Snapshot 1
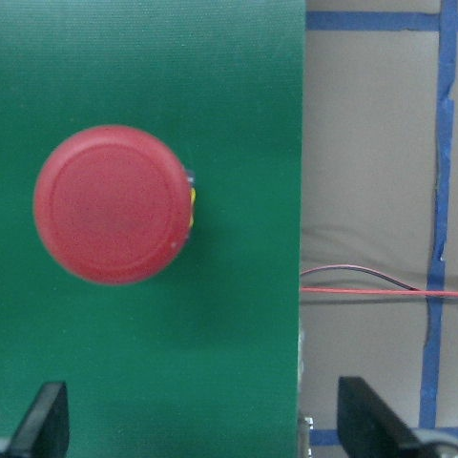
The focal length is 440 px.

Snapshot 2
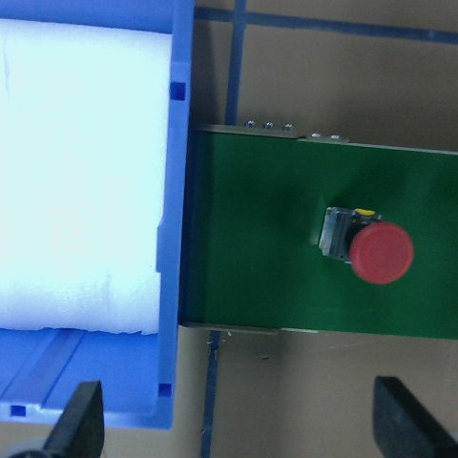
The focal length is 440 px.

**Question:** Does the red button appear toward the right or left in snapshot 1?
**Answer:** Left.

